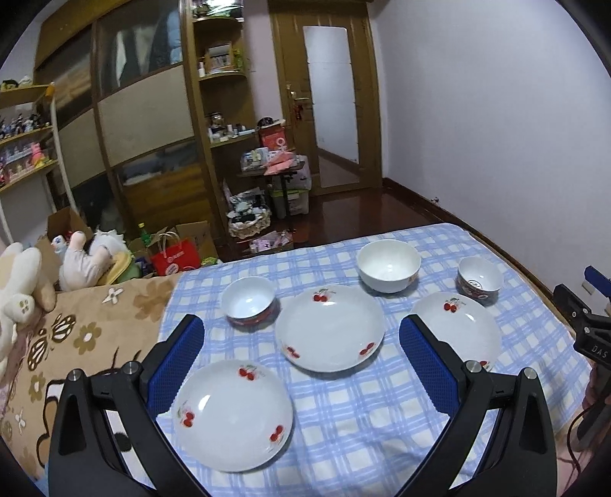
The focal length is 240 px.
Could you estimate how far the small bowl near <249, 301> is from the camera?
About 45.4 centimeters from the camera.
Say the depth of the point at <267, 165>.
I'd estimate 120.2 centimeters.
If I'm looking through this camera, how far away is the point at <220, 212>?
Roughly 138.2 centimeters.
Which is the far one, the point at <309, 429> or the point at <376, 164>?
My answer is the point at <376, 164>.
